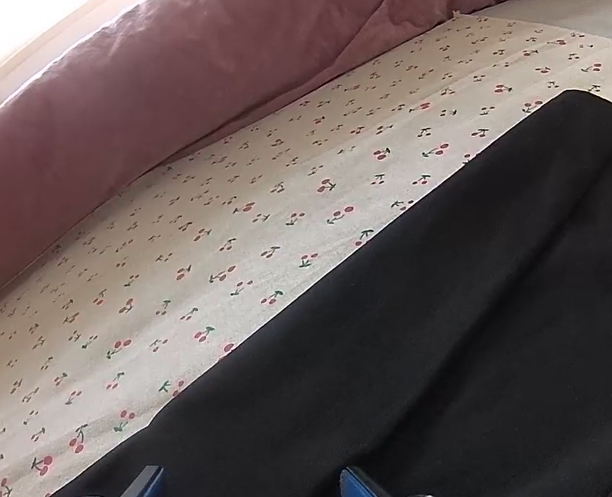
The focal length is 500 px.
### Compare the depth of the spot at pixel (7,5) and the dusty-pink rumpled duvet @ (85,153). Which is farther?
Of the spot at pixel (7,5) and the dusty-pink rumpled duvet @ (85,153), the more remote from the camera is the spot at pixel (7,5).

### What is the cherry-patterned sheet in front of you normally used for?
It is normally used to cover a mattress or similar surface so it stays clean and comfortable.

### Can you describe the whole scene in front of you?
A cream fabric printed with small red cherries and green leaves is spread across the surface. A dusty-pink bundle of soft fabric lies along its far side, and a large black cloth covers the lower right. Bright light comes in at the upper left corner.

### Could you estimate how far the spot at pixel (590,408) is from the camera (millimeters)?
The spot at pixel (590,408) sits 116 millimeters from the camera.

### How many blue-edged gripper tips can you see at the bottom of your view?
Two gripper tips.

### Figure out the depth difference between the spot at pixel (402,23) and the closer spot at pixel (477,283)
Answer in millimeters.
Behind the spot at pixel (477,283), at a greater camera distance, sits the spot at pixel (402,23), by 383 millimeters.

